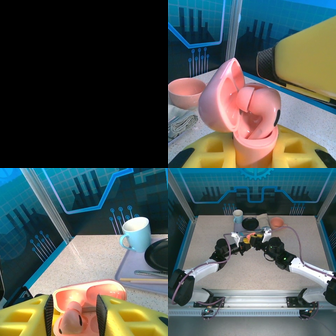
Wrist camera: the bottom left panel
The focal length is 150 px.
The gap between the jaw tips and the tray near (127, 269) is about 42.8 cm.
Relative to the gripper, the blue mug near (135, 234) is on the right.
